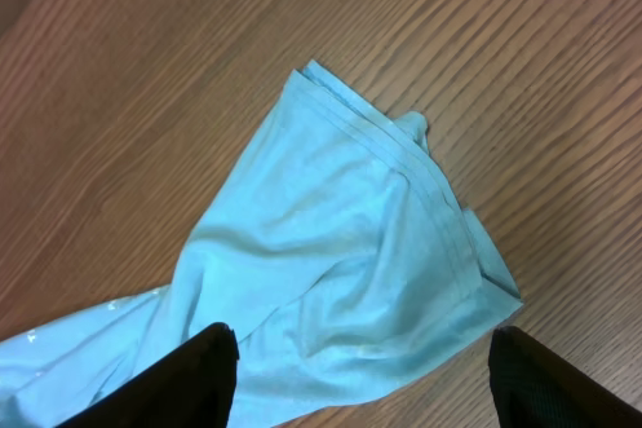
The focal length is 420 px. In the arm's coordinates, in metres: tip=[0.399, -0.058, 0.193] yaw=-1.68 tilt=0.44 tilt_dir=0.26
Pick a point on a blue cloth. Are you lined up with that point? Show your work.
Blue cloth: pixel (337, 259)
Where the gripper would land: (410, 238)
Offset right in the picture ≈ -0.051 m
Offset up in the picture ≈ -0.017 m
Picture right, in the arm's axes = (cos(yaw), sin(yaw)) = (cos(-1.68), sin(-1.68)) = (-0.109, -0.994)
Picture up, in the arm's axes = (-sin(yaw), cos(yaw)) = (0.994, -0.109)
Move = offset right × picture right + offset up × picture up = -0.051 × (-0.109, -0.994) + (-0.017) × (0.994, -0.109) = (-0.011, 0.053) m
New position = tip + move = (0.399, -0.058) + (-0.011, 0.053) = (0.388, -0.005) m
Length of the move = √((-0.011)² + 0.053²) = 0.054 m
Lined up (within 0.02 m)? 0.054 ≥ 0.02, so no
